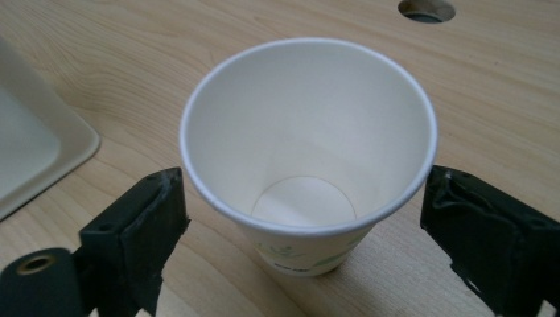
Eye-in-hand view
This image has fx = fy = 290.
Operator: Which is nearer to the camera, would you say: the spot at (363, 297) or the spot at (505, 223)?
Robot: the spot at (505, 223)
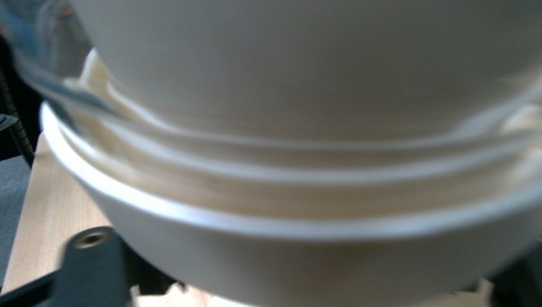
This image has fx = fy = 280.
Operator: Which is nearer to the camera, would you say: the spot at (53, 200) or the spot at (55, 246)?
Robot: the spot at (55, 246)
